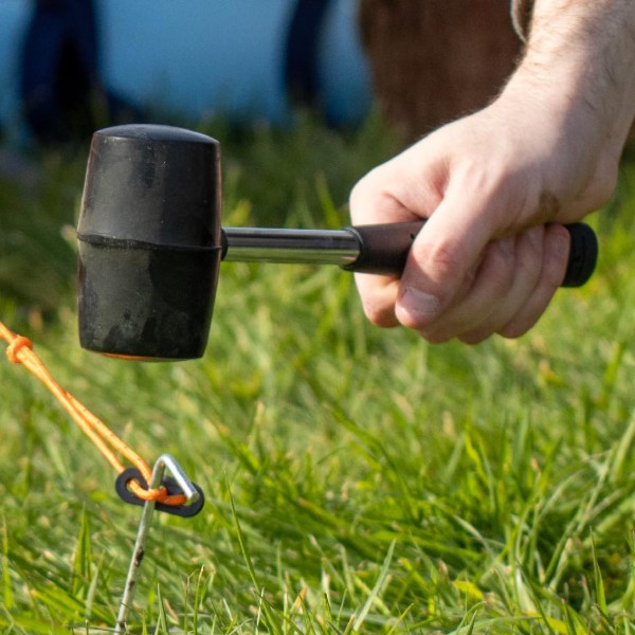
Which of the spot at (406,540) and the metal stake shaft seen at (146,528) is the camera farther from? The spot at (406,540), it's more distant.
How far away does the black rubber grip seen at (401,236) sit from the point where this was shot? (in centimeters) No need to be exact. I'd say 89cm.
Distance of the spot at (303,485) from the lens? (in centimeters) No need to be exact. 98cm or so.
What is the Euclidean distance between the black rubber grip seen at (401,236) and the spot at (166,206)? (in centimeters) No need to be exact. ~14cm
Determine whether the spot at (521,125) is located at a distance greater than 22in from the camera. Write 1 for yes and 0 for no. 1
